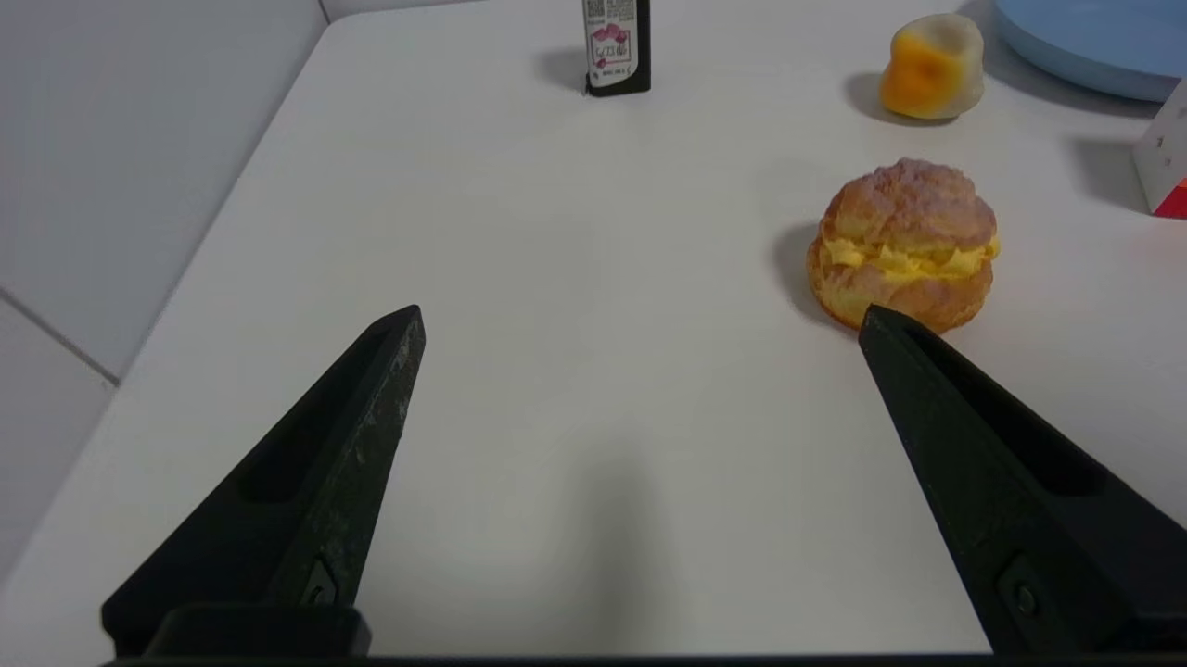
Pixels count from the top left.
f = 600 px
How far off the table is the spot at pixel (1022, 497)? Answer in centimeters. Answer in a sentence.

It's 13.9 cm up.

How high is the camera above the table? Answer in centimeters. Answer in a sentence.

The camera is at 21.7 cm.

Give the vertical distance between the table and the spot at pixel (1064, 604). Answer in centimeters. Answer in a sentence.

Its height is 13.7 cm.

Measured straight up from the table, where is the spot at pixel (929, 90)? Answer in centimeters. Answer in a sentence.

It's 2.4 cm up.

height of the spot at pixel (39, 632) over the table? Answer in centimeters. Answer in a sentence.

It's 0.0 cm up.

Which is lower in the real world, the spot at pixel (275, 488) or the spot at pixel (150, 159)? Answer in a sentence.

The spot at pixel (150, 159) is lower.

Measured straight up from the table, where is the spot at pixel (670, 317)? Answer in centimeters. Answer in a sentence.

It's 0.0 cm up.

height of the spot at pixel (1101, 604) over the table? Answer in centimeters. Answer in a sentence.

It's 14.3 cm up.

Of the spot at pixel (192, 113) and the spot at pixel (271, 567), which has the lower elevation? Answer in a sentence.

The spot at pixel (192, 113) is lower.

